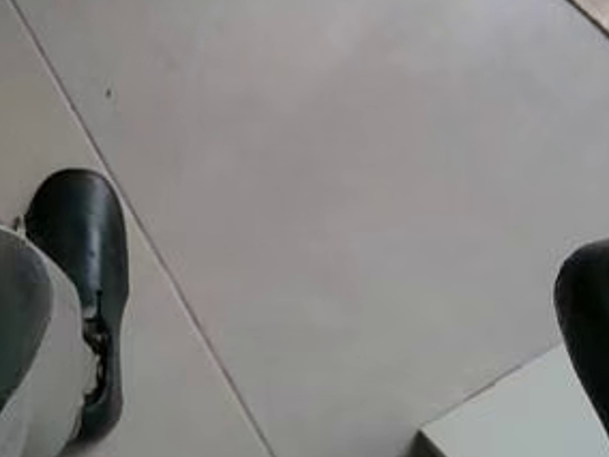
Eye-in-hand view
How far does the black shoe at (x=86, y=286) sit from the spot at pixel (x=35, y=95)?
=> about 157 millimeters
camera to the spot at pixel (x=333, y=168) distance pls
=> about 670 millimeters
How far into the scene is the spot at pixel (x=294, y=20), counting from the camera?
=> about 662 millimeters
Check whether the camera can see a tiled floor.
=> yes
